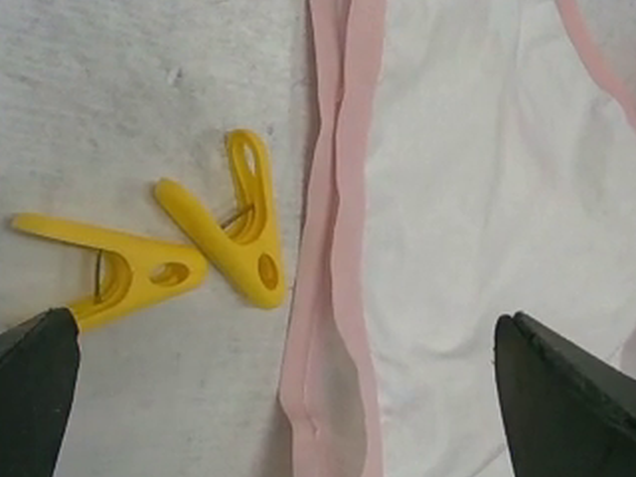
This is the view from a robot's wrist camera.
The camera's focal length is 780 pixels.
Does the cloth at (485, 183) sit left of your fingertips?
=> no
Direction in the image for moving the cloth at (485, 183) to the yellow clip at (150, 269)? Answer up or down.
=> down
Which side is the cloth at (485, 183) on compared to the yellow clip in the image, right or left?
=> right
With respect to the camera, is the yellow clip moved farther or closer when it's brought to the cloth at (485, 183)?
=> farther
